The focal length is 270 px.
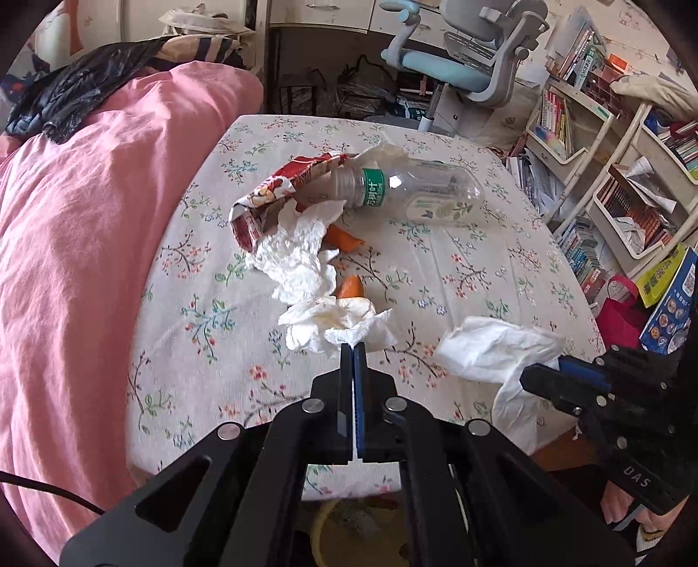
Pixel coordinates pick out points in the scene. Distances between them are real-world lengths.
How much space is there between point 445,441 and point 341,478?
103mm

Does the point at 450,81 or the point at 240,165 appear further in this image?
the point at 450,81

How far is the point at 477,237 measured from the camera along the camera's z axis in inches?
11.14

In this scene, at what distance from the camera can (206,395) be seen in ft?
0.483

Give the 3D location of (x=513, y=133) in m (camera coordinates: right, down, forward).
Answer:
(0.663, -0.598, 0.796)

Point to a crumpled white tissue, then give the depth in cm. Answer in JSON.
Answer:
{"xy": [336, 321], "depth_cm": 13.1}

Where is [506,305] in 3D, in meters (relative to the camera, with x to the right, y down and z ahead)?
(0.157, 0.022, 0.232)

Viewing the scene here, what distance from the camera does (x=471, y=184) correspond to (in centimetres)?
25.3

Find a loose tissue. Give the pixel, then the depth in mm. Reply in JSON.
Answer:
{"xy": [297, 253], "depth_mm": 203}

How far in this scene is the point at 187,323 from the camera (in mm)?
173

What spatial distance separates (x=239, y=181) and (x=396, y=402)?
0.279 meters

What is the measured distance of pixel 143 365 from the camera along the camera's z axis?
0.476 feet

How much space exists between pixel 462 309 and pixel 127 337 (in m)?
0.280

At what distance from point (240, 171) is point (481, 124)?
991 mm

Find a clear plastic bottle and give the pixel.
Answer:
(419, 192)

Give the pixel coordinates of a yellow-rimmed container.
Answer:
[319, 524]

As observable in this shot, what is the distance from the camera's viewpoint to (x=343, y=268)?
226 millimetres

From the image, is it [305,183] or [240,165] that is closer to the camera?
[305,183]

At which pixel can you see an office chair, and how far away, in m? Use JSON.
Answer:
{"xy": [463, 66], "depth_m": 0.546}

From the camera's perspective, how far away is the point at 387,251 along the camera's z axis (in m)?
0.247

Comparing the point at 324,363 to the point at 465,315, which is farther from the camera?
the point at 465,315

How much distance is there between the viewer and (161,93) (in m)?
0.304

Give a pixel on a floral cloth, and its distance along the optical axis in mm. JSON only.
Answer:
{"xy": [480, 279], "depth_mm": 245}
